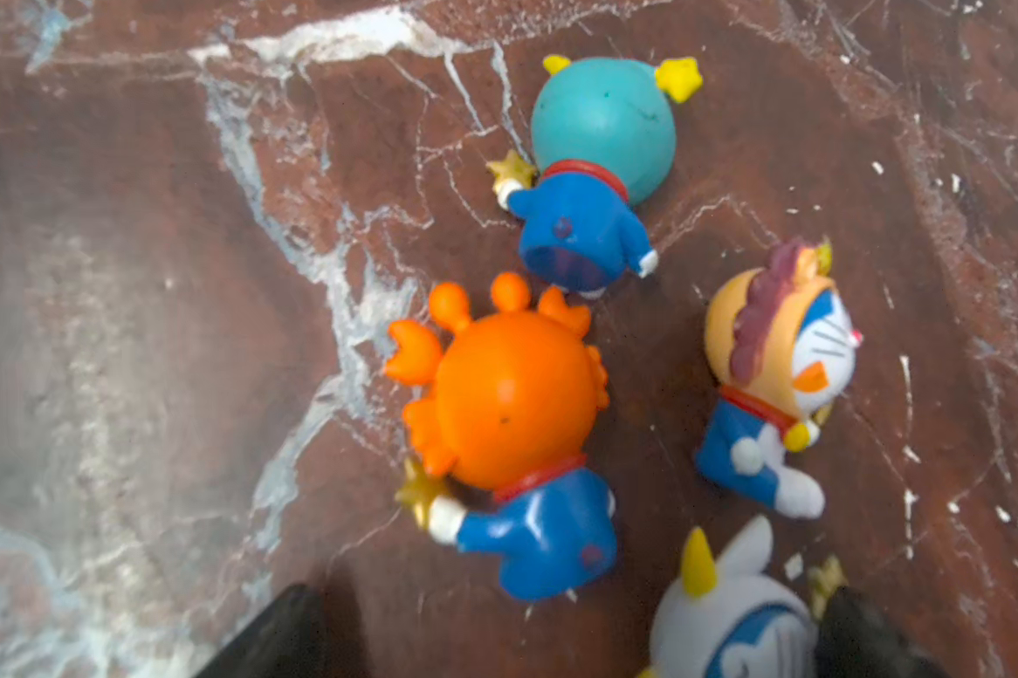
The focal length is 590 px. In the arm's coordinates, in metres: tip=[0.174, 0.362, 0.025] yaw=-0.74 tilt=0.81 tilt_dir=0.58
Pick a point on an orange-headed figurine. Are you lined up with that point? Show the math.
Orange-headed figurine: at (504, 414)
Going straight down, the gripper lands at: (535, 597)
Offset right in the image ≈ -0.011 m
Offset up in the image ≈ 0.028 m
Image right, in the arm's axes = (cos(yaw), sin(yaw)) = (cos(-0.74), sin(-0.74)) = (0.738, -0.674)
Image up, in the arm's axes = (-sin(yaw), cos(yaw)) = (0.674, 0.738)
Move = offset right × image right + offset up × image up = -0.011 × (0.738, -0.674) + 0.028 × (0.674, 0.738) = (0.011, 0.028) m
Goal = tip + move = (0.174, 0.362) + (0.011, 0.028) = (0.185, 0.390) m
Length of the move = √(0.011² + 0.028²) = 0.030 m
Lined up (within 0.02 m)? 0.030 ≥ 0.02, so no
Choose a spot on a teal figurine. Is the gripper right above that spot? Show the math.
Teal figurine: at (602, 124)
Going straight down, the gripper lands at: (535, 597)
Offset right in the image ≈ 0.006 m
Offset up in the image ≈ 0.078 m
Image right, in the arm's axes = (cos(yaw), sin(yaw)) = (cos(-0.74), sin(-0.74)) = (0.738, -0.674)
Image up, in the arm's axes = (-sin(yaw), cos(yaw)) = (0.674, 0.738)
Move = offset right × image right + offset up × image up = 0.006 × (0.738, -0.674) + 0.078 × (0.674, 0.738) = (0.057, 0.054) m
Goal = tip + move = (0.174, 0.362) + (0.057, 0.054) = (0.231, 0.416) m
Length of the move = √(0.057² + 0.054²) = 0.079 m
Lined up (within 0.02 m)? 0.079 ≥ 0.02, so no
